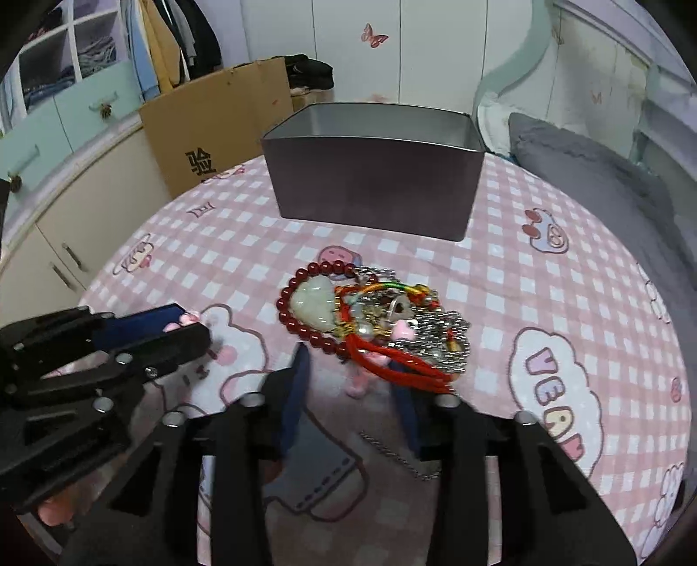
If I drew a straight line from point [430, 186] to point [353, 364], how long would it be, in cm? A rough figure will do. It's about 11 centimeters.
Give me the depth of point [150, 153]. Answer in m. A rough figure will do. 0.69 meters from the camera.
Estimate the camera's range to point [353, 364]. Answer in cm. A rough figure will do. That's 12 centimeters.
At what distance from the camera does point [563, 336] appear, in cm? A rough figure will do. I'd estimate 12 centimeters.
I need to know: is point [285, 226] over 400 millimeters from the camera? Nope
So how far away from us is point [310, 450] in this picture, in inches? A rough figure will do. About 4 inches.
